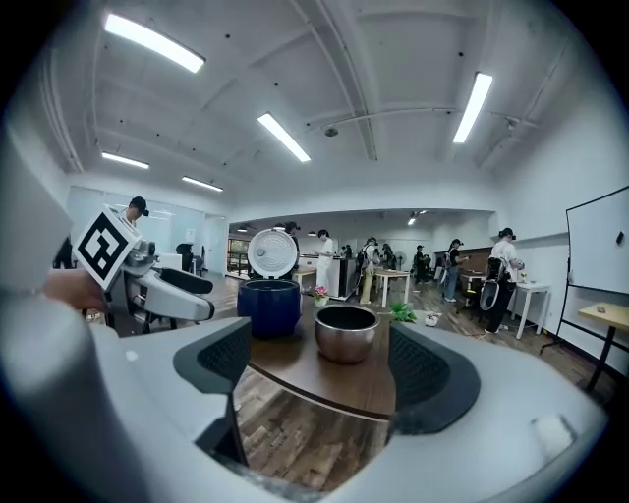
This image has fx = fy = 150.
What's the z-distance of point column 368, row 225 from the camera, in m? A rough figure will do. approx. 5.47 metres
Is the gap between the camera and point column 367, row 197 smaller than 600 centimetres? yep
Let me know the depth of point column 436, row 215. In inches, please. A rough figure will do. approx. 171 inches
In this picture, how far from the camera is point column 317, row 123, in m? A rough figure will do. approx. 2.37 metres
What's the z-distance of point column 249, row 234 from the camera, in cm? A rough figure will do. approx. 573 centimetres
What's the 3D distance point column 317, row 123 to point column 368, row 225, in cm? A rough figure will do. approx. 396 centimetres
